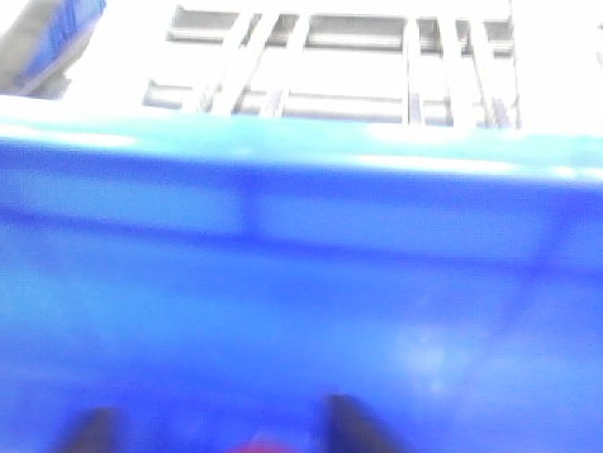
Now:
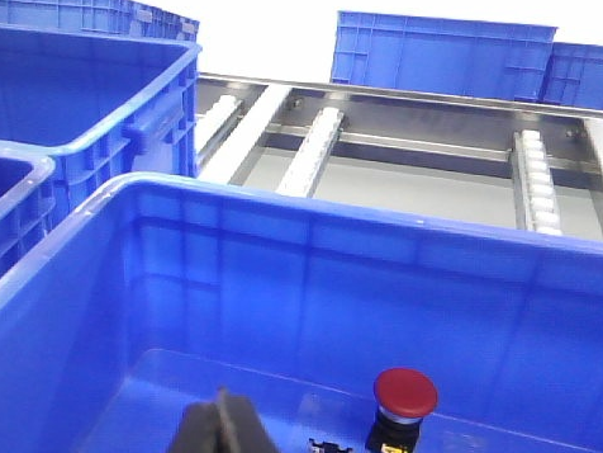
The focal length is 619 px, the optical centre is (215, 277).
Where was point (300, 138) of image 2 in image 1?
out of view
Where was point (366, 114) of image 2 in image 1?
out of view
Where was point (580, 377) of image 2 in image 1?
out of view
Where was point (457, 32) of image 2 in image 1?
out of view
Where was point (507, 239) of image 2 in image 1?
[461, 174]
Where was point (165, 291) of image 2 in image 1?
out of view
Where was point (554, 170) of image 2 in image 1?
out of view
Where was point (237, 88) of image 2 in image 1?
out of view
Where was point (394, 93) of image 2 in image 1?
out of view
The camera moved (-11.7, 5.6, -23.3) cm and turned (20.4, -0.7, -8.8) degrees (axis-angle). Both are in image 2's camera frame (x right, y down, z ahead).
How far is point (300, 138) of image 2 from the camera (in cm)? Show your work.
Same point in image 1: out of view, so can't triangulate
Estimated depth ≈ 89.4 cm
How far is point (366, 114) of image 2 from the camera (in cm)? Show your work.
Same point in image 1: out of view, so can't triangulate
Estimated depth ≈ 91.4 cm
